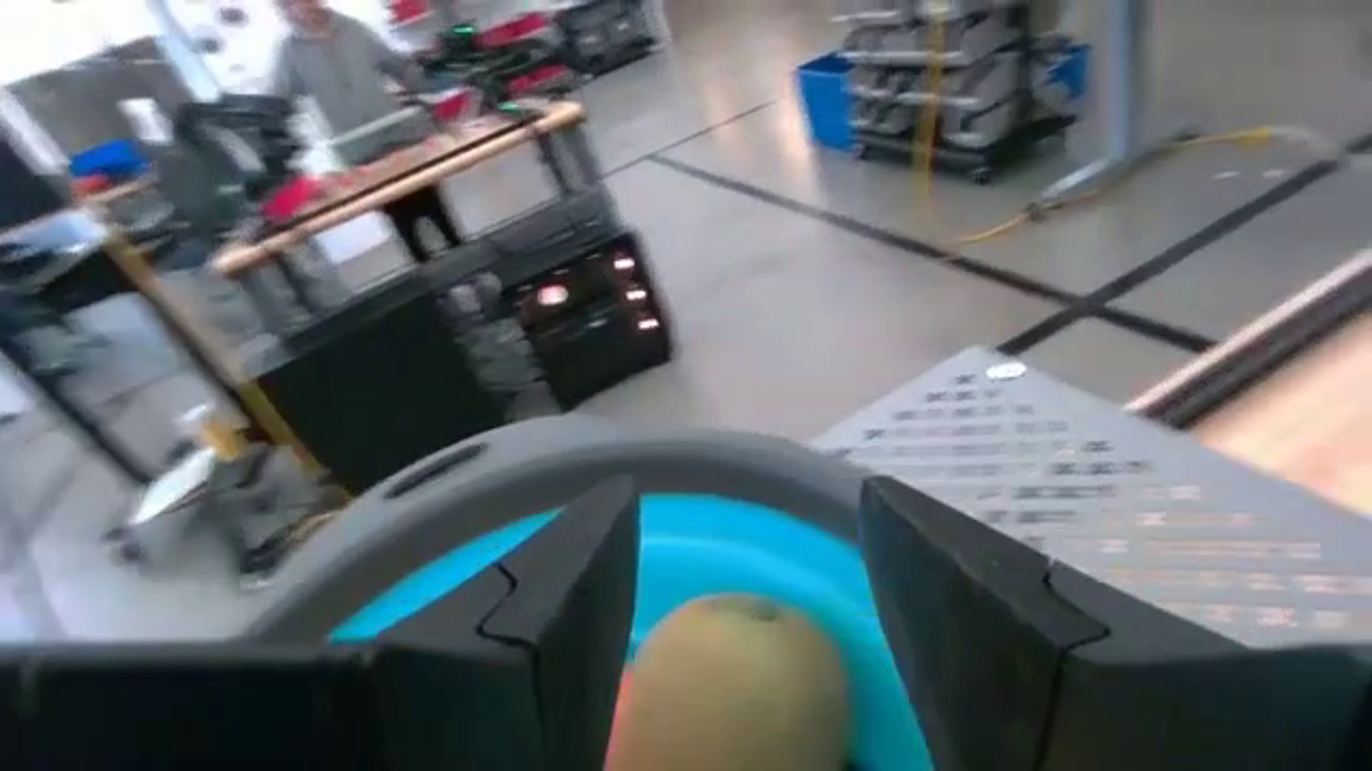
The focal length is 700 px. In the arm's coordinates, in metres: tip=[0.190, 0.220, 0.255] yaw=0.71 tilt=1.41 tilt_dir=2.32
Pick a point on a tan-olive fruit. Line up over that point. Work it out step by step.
Tan-olive fruit: at (725, 684)
Spot straight below the gripper: (825, 738)
Error right in the picture ≈ -0.018 m
Error up in the picture ≈ 0.009 m
Picture right, in the arm's axes = (cos(yaw), sin(yaw)) = (cos(0.71), sin(0.71)) = (0.758, 0.652)
Picture up, in the arm's axes = (-sin(yaw), cos(yaw)) = (-0.652, 0.758)
Move = error right · picture right + error up · picture up = -0.018 · (0.758, 0.652) + 0.009 · (-0.652, 0.758) = (-0.020, -0.005) m
Target = tip + move = (0.190, 0.220) + (-0.020, -0.005) = (0.170, 0.215) m
Distance to move = √((-0.020)² + (-0.005)²) = 0.021 m
Lined up before moving (within 0.02 m)? 0.021 ≥ 0.02, so no
